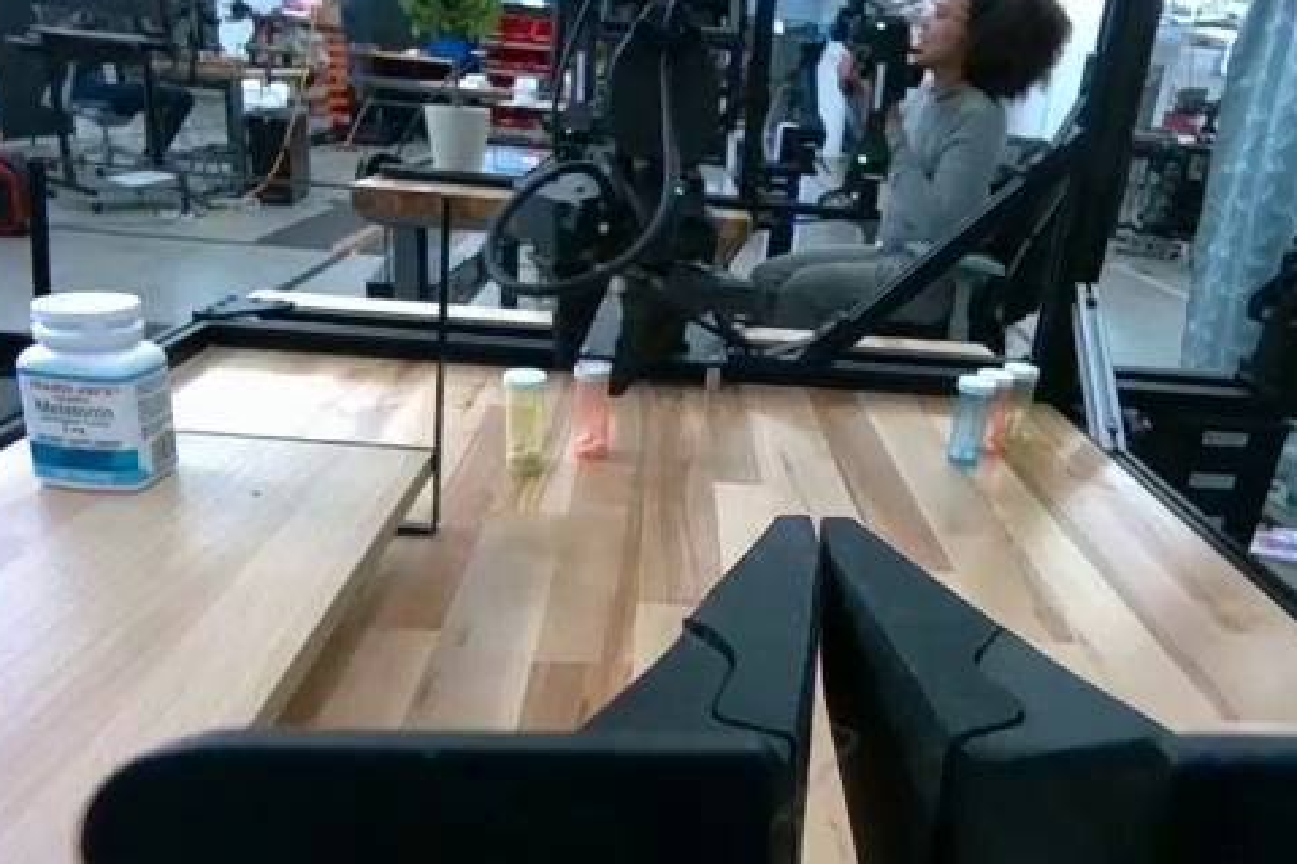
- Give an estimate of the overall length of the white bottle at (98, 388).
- 3.6in
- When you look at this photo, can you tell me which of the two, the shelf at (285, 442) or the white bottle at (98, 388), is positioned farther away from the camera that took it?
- the shelf
